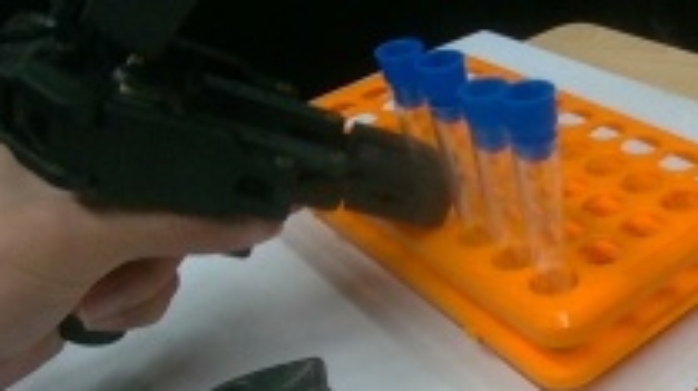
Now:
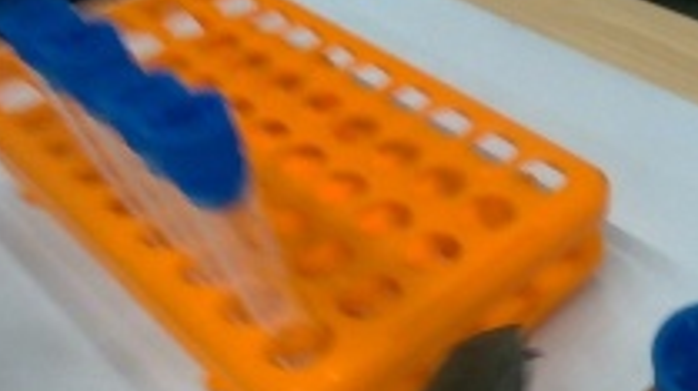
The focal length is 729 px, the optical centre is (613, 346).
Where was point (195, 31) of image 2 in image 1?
hidden
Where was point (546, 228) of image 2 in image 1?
out of view
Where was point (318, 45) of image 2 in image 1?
hidden
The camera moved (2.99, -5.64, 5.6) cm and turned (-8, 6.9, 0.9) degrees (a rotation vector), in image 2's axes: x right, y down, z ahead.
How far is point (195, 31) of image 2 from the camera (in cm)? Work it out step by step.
Match in image 1: hidden, so can't triangulate
Estimated depth ≈ 29.3 cm
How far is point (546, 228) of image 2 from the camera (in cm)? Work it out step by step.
Match in image 1: out of view, so can't triangulate
Estimated depth ≈ 21.9 cm
